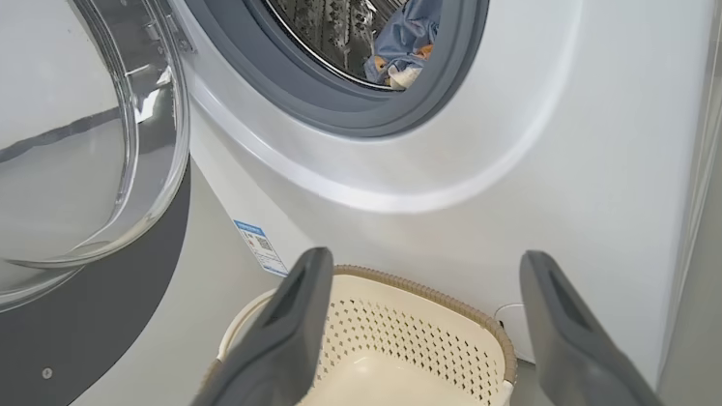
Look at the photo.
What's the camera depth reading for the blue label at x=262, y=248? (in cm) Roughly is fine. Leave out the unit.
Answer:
74
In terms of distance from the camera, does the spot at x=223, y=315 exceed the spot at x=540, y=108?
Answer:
Yes
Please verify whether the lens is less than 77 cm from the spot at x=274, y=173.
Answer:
Yes
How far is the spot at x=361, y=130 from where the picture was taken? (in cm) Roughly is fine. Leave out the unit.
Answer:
46
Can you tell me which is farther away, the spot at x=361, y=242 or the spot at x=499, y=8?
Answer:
spot at x=361, y=242
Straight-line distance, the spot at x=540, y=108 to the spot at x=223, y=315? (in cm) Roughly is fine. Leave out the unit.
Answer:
60
